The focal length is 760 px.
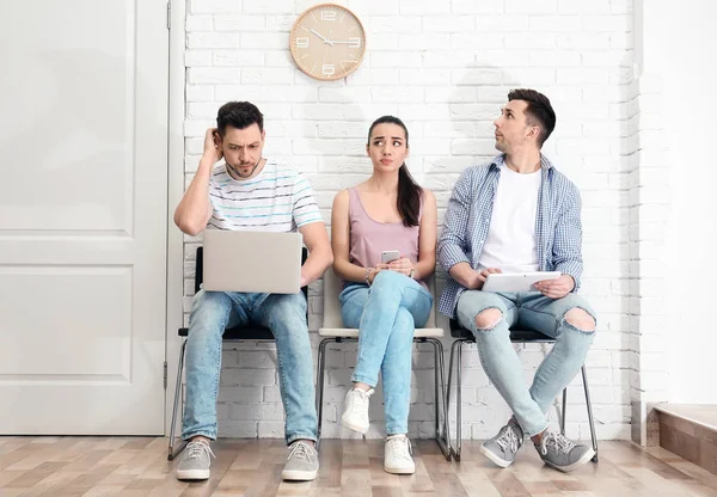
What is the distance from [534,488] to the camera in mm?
2287

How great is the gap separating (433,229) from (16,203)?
1725 millimetres

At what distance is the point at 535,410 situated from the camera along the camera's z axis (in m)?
2.54

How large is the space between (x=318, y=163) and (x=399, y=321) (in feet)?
2.93

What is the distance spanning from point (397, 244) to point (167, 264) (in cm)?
96

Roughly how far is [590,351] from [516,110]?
1047 millimetres

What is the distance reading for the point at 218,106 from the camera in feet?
10.5

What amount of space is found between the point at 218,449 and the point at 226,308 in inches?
23.7

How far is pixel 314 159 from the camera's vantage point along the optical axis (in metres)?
3.18

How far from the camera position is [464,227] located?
2980 millimetres

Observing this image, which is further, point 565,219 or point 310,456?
point 565,219

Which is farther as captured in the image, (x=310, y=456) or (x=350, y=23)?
(x=350, y=23)

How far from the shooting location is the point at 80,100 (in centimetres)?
317

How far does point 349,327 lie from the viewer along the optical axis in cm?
287

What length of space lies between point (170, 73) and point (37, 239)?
88 cm

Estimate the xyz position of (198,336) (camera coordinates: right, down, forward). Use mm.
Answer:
(-530, 292, 2527)

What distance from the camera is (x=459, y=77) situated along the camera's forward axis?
3209mm

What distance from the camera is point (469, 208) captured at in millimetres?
2992

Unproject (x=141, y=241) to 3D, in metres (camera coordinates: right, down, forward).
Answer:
(-0.90, -0.03, 3.16)

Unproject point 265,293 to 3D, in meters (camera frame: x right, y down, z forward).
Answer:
(-0.32, 0.16, 2.66)
